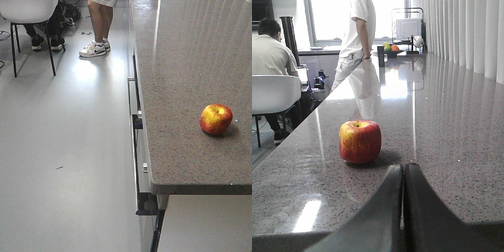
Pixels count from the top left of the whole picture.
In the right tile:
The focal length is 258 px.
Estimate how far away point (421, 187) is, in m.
0.097
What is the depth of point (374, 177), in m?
0.390
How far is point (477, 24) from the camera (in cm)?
128.2
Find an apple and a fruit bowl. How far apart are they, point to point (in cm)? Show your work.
Apple: pixel (360, 142), depth ≈ 40.2 cm
Fruit bowl: pixel (390, 50), depth ≈ 239.1 cm
Difference in the image plane ≈ 66.6 cm
Depth difference = 239.1 - 40.2 = 198.9 cm
Total distance = √(difference in the image plane² + depth difference²) = √(66.6² + 198.9²) = 209.8 cm
